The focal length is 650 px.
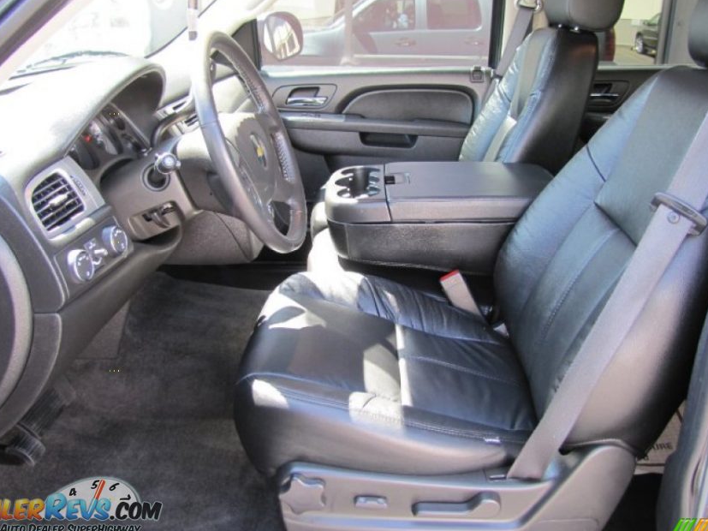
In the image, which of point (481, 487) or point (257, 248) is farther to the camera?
point (257, 248)

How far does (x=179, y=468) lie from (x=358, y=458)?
825 mm

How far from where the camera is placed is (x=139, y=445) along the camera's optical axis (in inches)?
71.2

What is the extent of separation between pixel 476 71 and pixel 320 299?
170 cm

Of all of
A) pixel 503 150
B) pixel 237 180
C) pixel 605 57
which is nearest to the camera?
pixel 237 180

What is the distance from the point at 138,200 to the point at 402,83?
5.27 feet

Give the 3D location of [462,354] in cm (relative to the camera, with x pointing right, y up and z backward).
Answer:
(23, -19, -138)

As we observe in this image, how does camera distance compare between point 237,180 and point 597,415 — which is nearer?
point 597,415

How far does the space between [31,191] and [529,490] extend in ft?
3.39

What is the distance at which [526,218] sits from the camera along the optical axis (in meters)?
1.53

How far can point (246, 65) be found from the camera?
5.43ft

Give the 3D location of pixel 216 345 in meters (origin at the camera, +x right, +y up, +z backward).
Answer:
(-0.47, -0.27, -2.22)

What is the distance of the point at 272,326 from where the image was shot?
1332 mm

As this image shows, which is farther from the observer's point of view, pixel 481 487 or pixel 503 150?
pixel 503 150

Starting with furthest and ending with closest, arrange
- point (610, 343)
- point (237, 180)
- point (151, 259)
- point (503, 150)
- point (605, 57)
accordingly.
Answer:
point (605, 57), point (503, 150), point (151, 259), point (237, 180), point (610, 343)

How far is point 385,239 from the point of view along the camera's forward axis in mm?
1670

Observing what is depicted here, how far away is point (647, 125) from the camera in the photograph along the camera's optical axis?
4.04 ft

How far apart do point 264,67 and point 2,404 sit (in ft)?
6.45

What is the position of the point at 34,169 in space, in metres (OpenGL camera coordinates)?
(-0.60, 0.18, -1.22)

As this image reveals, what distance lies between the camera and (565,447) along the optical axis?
1100mm

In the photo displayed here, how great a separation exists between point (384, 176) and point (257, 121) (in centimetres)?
39

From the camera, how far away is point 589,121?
267cm

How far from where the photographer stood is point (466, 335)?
1.50m
